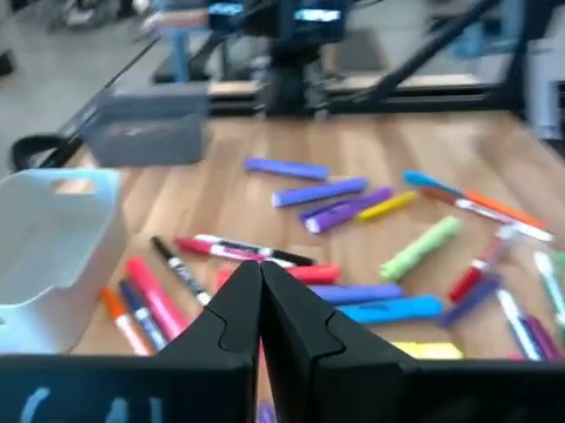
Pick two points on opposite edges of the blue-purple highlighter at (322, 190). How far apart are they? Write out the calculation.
Physical span ~ 12.5 cm
Endpoints: (272, 200), (367, 183)
Apparent span = sqrt((367 - 272)**2 + (200 - 183)**2) = 97 px
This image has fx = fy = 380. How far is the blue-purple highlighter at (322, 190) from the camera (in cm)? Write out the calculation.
Distance from the camera = focal length * physical span / apparent span = 380 * 12.5 / 97 = 49.0 cm
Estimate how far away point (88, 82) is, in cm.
346.7
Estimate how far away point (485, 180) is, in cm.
48.9
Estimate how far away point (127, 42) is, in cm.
444.3
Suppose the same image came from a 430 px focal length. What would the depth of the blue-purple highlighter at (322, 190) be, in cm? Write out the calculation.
Distance from the camera = focal length * physical span / apparent span = 430 * 12.5 / 97 = 55.4 cm
